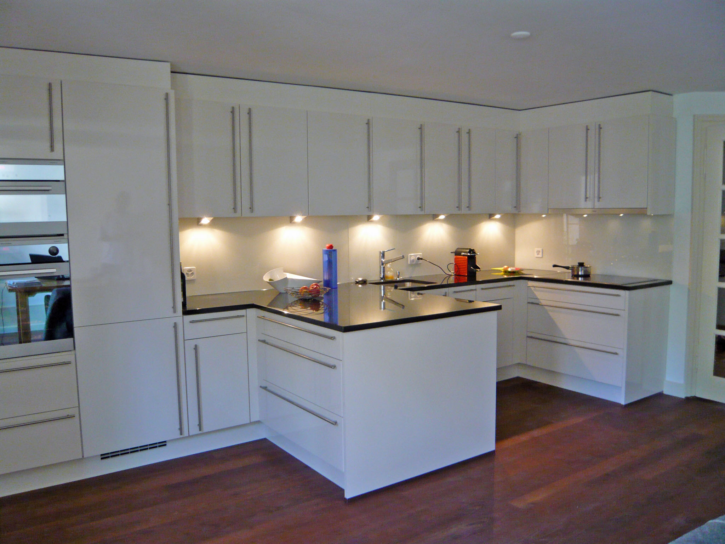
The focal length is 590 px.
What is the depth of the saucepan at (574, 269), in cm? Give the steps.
Edge pixels: (552, 266), (590, 266)
Real size ≈ 32.8 cm
Size in pixels = 590 − 552 = 38 px
Distance = focal length × real size / size in pixels = 590 × 32.8 / 38 = 509.3 cm
